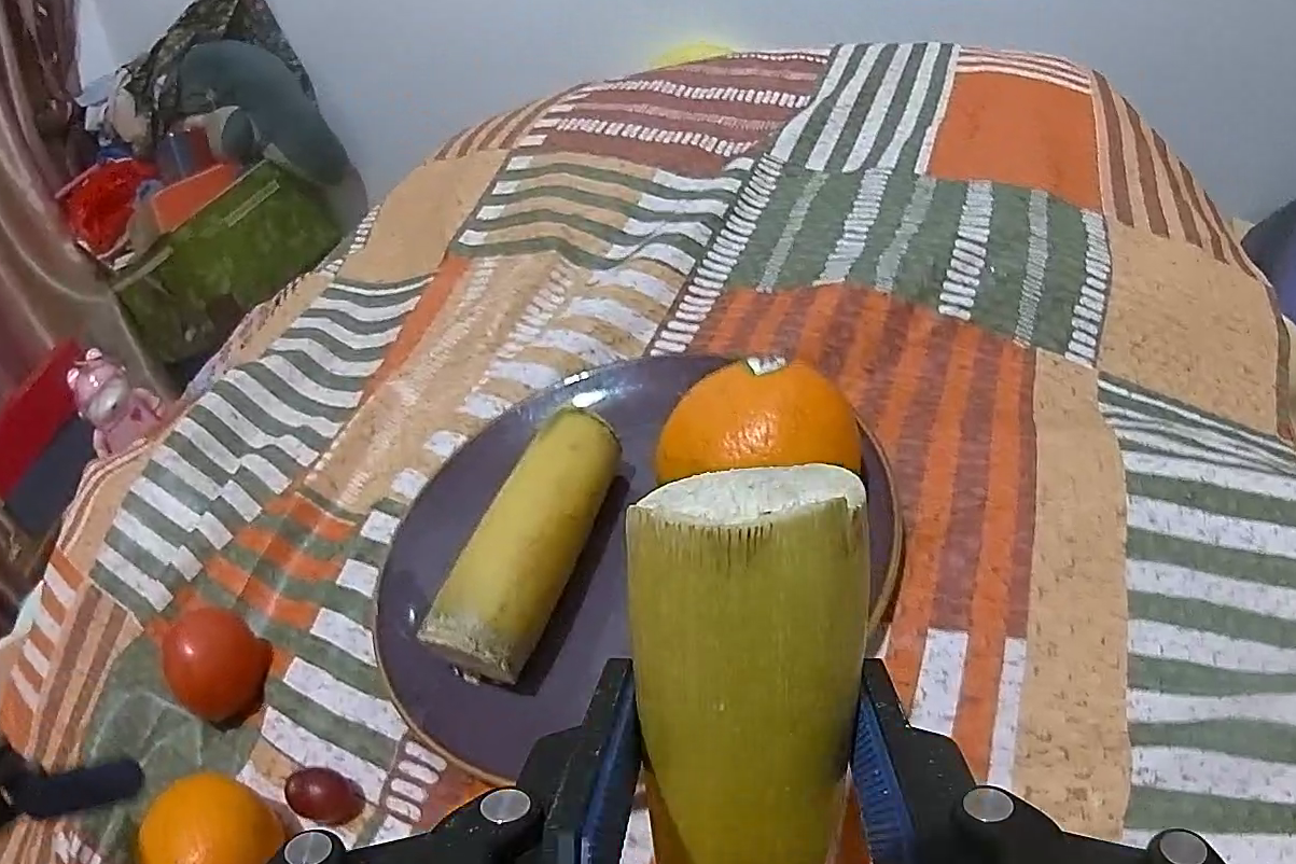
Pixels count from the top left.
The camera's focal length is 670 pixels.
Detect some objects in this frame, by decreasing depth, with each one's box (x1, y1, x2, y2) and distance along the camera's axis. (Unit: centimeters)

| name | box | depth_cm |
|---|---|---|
| green storage box | [113, 162, 339, 362] | 103.8 |
| red tomato | [161, 607, 271, 723] | 20.5 |
| orange fruit | [655, 357, 862, 484] | 19.7 |
| purple plate | [375, 356, 902, 782] | 18.9 |

